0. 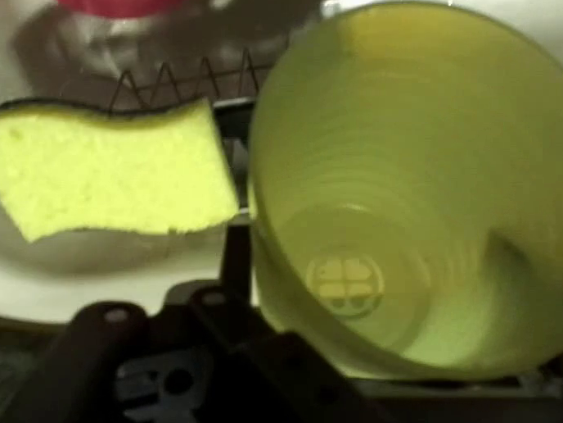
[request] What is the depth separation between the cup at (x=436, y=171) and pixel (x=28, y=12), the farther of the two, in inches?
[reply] 8.1
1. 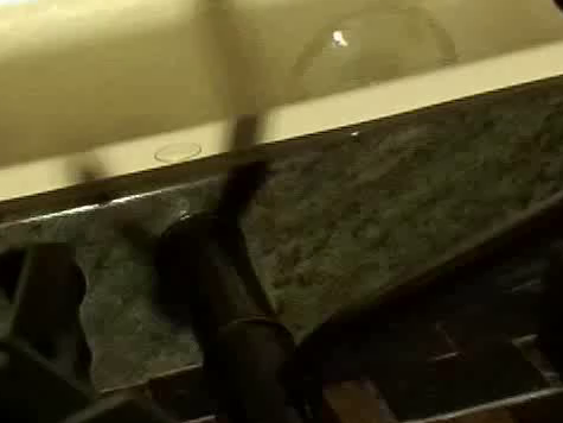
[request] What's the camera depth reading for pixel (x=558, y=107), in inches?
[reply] 23.3
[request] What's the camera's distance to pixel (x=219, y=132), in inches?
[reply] 21.7
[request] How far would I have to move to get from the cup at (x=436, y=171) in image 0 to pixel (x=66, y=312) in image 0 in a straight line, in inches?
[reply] 8.7
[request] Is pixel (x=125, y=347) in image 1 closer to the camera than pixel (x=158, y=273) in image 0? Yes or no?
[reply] No.
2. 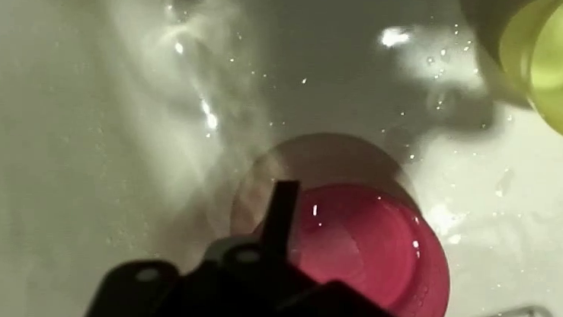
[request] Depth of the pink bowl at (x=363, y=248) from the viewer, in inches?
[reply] 13.1
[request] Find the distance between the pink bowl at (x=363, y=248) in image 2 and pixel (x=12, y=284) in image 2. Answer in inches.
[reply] 7.2
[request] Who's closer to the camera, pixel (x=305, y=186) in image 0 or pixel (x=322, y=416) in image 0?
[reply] pixel (x=322, y=416) in image 0
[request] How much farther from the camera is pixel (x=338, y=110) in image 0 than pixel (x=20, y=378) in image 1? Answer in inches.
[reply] 2.2
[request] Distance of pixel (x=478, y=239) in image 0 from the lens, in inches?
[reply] 6.6
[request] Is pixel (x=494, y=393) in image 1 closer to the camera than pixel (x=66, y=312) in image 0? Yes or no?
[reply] No.
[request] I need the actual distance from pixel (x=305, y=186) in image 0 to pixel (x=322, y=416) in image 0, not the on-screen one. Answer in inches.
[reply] 4.1
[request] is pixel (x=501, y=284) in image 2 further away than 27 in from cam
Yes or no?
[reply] No.
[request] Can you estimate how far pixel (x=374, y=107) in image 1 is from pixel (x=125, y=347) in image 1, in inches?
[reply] 8.9
